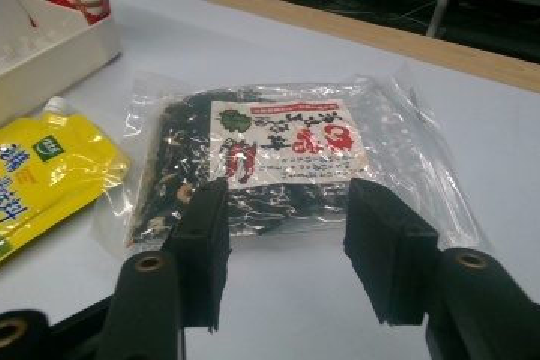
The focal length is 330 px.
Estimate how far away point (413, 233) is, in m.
0.070
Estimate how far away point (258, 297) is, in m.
0.212
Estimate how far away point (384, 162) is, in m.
0.247
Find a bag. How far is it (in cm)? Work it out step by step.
Pixel: (281, 150)
Endpoints: (140, 164), (449, 157)
Span in pixels = sqrt((449 - 140)^2 + (164 - 157)^2) = 309 px
Physical span ≈ 25.2 cm
Depth = focal length * physical span / span in pixels = 330 * 25.2 / 309 = 26.9 cm
